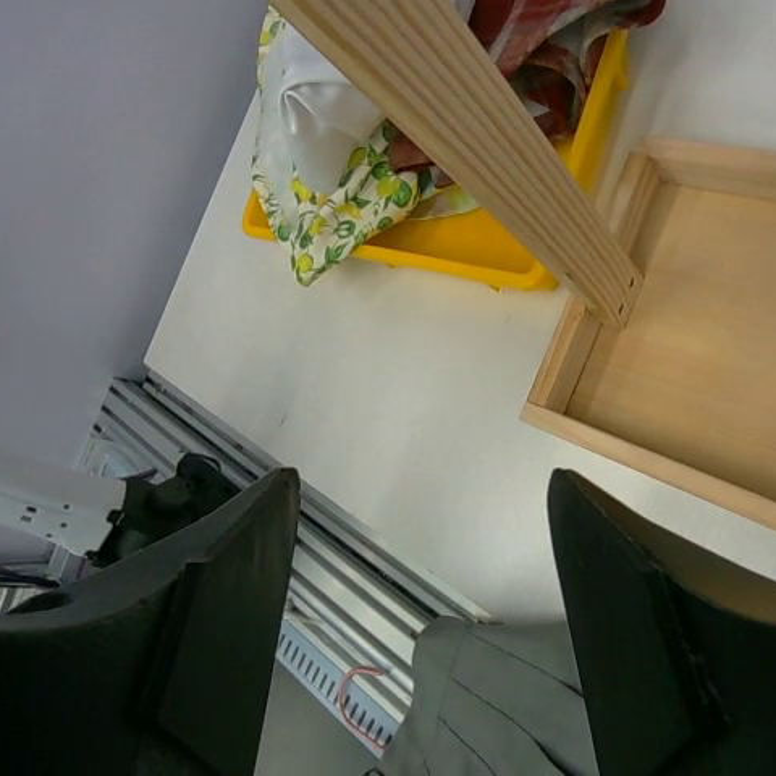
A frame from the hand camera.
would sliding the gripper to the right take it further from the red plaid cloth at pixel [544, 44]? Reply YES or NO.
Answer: NO
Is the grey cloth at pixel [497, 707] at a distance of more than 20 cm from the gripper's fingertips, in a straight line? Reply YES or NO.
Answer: YES
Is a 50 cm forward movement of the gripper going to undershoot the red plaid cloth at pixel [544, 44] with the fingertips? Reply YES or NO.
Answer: NO
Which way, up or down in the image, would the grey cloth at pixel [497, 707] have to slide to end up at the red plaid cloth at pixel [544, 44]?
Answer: up
